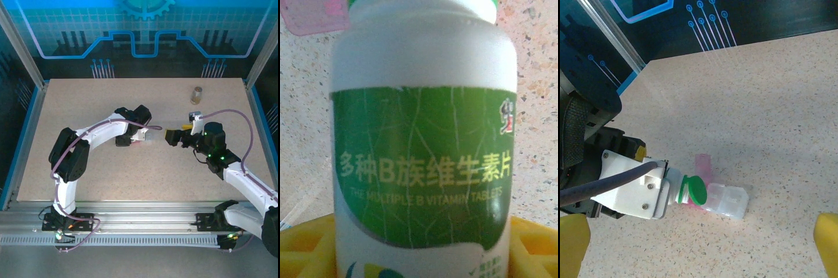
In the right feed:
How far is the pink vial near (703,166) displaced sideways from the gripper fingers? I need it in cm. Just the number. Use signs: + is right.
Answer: 0.7
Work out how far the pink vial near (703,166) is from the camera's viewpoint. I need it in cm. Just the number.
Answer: 35.9
